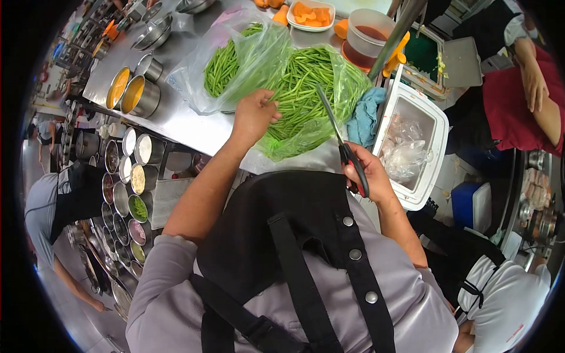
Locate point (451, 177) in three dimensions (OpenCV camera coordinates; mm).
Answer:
(1425, 37, 1259)

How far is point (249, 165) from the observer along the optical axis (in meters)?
0.467

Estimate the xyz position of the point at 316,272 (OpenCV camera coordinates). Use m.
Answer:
(0.019, 0.108, 0.177)

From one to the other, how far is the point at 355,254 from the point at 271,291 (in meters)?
0.102

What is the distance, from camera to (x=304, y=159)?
46.6cm

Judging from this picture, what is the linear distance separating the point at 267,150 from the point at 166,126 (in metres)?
0.396

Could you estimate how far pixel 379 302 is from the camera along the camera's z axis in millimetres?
140

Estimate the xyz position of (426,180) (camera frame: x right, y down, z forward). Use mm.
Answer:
(521, 29, 613)

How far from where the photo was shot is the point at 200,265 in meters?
0.175

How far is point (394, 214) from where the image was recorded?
0.321 metres

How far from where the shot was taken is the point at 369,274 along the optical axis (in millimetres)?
168

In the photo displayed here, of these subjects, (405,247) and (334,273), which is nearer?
(334,273)

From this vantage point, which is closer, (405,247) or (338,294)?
(338,294)

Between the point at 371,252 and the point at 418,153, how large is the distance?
1.911 feet

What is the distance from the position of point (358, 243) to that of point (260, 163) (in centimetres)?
34.1

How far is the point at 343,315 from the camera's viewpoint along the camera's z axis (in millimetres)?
130

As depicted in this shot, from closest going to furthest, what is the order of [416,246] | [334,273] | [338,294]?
[338,294] < [334,273] < [416,246]

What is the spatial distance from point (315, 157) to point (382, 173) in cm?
19.2

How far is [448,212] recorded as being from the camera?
4.096ft

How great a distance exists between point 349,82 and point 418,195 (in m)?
0.527

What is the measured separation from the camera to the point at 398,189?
2.093 feet

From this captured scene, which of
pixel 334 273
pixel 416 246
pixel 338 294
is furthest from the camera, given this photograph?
pixel 416 246
